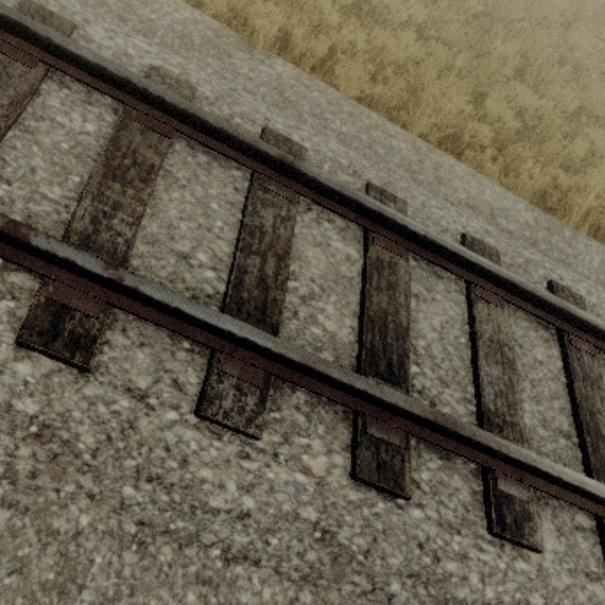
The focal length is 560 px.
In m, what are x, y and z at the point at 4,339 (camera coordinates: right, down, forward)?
(-1.46, 0.18, 2.56)

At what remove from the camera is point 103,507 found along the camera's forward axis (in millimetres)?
2616

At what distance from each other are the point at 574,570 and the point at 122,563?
114 inches

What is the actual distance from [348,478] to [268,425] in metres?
0.55

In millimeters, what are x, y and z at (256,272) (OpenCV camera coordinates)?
(-315, -197, 3622)

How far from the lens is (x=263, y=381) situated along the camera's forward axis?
10.7ft

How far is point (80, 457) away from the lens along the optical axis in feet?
8.48

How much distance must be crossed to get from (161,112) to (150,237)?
104 cm

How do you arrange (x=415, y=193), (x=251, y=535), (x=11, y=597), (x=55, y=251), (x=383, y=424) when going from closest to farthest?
(x=11, y=597) → (x=55, y=251) → (x=251, y=535) → (x=383, y=424) → (x=415, y=193)

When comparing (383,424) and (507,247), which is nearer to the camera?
(383,424)

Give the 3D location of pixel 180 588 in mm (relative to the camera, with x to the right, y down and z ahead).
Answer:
(-593, 1354, 2675)

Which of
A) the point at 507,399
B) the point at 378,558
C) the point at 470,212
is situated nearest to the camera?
the point at 378,558

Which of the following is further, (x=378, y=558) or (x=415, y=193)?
(x=415, y=193)

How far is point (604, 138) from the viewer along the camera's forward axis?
350 inches

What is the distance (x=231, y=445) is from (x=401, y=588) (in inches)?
48.6

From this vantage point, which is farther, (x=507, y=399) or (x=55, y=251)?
(x=507, y=399)

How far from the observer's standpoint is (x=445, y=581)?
344 cm

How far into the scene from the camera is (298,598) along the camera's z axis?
300 cm

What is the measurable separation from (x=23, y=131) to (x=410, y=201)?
322 cm

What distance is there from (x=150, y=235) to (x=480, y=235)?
3.23 metres

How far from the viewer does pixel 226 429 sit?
304cm

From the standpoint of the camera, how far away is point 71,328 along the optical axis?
273 cm

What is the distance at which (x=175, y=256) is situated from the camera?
3389mm
